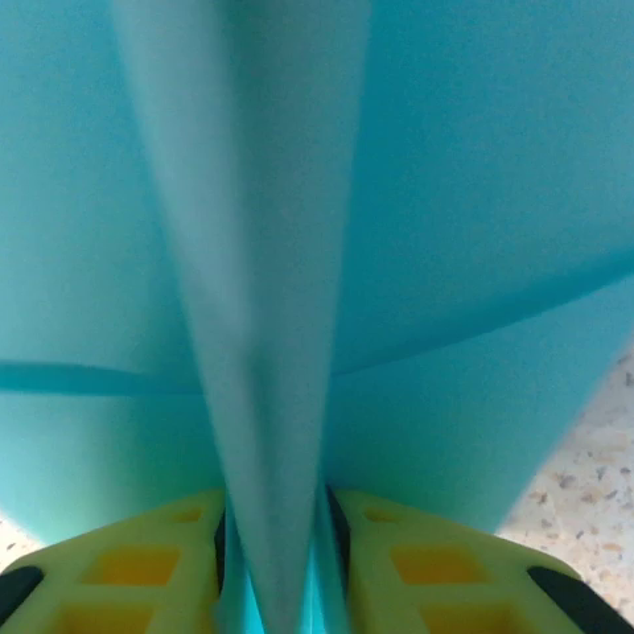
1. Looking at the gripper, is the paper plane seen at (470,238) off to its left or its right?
The answer is right.
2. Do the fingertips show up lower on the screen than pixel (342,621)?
Nope.
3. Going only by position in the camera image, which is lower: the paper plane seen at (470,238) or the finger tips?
The finger tips are lower in the camera image.
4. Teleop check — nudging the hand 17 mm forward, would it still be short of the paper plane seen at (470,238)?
Nope.
